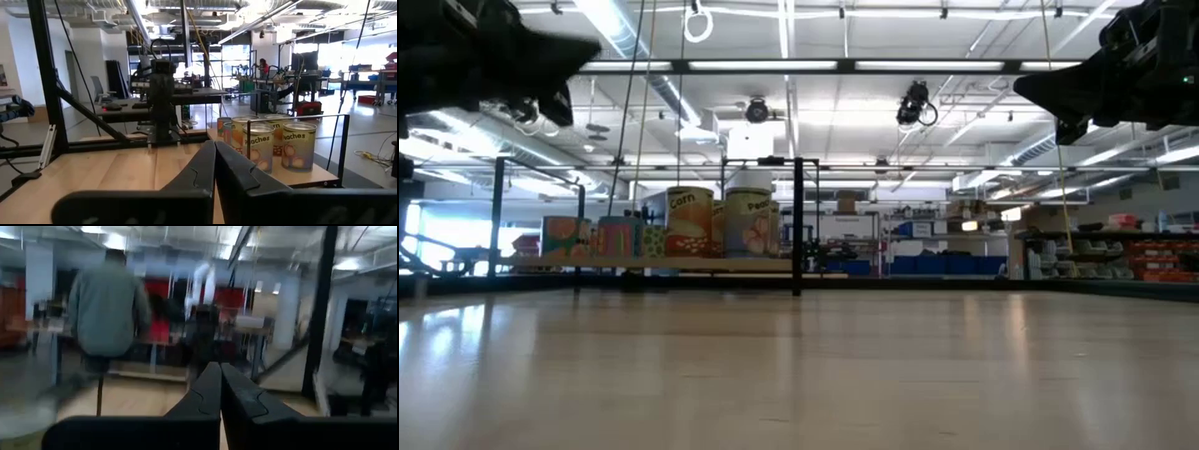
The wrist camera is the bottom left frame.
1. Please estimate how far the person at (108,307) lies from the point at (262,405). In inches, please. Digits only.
77.3
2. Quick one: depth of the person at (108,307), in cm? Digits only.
185.6
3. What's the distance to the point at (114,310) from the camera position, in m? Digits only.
1.876
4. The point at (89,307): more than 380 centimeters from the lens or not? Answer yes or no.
No
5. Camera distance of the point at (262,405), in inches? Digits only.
2.6
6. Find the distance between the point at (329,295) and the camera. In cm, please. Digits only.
70.9
